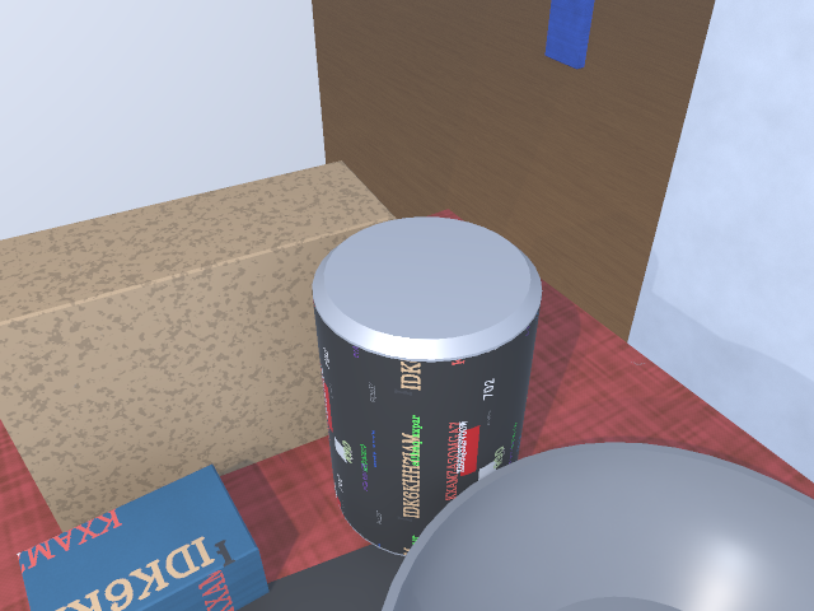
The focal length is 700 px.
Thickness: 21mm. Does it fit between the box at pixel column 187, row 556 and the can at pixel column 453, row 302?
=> Yes.
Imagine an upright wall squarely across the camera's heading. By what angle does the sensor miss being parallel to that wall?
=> 39 deg.
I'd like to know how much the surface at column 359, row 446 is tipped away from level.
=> 90 deg.
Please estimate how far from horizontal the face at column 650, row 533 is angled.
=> 48 deg.
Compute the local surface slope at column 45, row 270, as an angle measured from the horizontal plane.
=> 0 deg.
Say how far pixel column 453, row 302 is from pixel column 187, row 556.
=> 124mm.
